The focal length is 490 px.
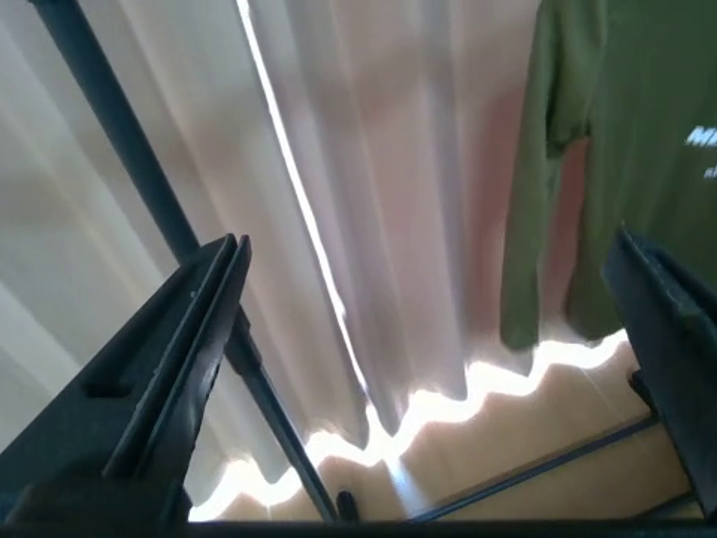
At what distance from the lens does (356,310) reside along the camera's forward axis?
81.4cm

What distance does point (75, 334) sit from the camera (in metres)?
0.671

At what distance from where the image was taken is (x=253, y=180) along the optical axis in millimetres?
605

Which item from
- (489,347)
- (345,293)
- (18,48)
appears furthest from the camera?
(489,347)

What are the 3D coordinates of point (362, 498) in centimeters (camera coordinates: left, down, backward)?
(-0.9, 49.4, -104.4)

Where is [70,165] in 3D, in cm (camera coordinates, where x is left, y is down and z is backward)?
(30.1, -10.9, -52.4)

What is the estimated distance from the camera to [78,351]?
68.9 cm

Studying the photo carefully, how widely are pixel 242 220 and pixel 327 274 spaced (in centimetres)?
16.3

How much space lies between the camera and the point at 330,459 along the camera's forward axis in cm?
109.4

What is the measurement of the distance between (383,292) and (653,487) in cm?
70.7

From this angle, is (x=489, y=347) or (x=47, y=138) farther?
(x=489, y=347)

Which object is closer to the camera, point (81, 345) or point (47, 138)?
point (47, 138)

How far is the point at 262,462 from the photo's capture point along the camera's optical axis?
99.6cm

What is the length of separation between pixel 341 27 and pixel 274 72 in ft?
0.285

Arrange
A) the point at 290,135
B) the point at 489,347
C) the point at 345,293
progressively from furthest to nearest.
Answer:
the point at 489,347, the point at 345,293, the point at 290,135

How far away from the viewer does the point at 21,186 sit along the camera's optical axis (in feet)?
1.729

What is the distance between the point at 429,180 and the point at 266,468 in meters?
0.692

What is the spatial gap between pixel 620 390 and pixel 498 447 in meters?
0.330

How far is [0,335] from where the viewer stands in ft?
2.105

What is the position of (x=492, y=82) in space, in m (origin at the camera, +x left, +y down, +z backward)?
(-0.172, -0.240, -0.613)

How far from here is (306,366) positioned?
874 mm

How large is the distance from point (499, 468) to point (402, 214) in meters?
0.653
